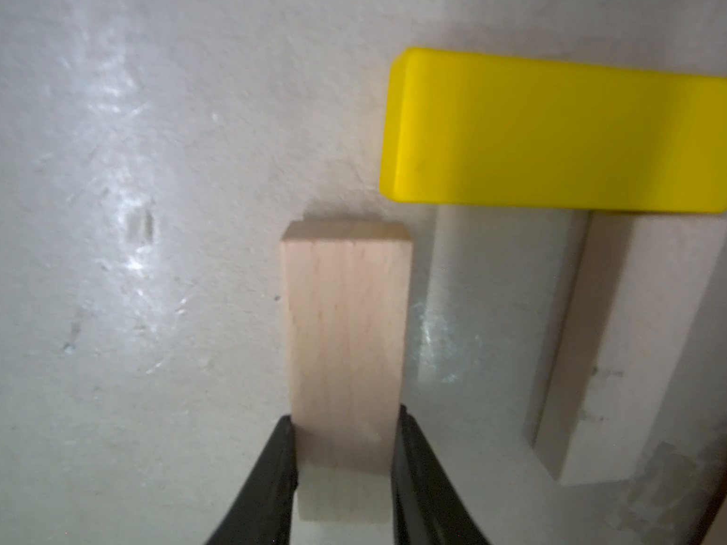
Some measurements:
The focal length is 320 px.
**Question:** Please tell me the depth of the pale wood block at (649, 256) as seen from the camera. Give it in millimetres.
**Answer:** 85

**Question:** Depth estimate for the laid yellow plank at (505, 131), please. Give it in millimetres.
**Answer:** 72

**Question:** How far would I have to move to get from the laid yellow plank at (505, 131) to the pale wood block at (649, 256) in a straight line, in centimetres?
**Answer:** 5.4

